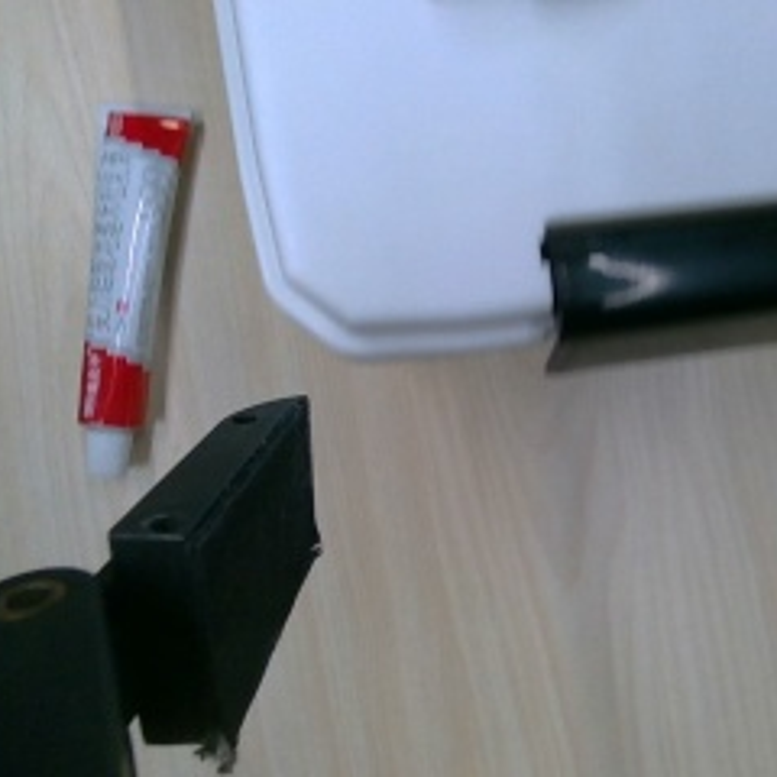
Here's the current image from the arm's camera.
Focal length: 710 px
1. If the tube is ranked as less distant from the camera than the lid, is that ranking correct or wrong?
wrong
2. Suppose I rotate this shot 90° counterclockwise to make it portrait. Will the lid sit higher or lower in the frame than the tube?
higher
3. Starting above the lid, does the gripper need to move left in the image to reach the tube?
yes
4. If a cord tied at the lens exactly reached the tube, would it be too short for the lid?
no
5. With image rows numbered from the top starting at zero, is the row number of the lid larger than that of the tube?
no
